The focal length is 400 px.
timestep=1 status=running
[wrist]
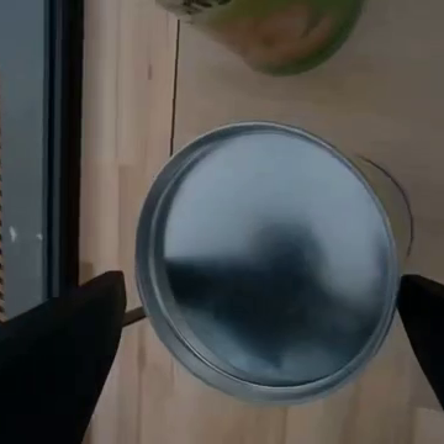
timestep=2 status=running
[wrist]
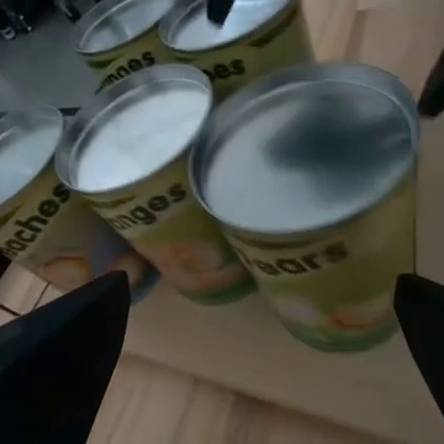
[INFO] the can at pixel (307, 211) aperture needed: 2.3 inches
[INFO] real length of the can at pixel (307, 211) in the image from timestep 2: 4.3 inches
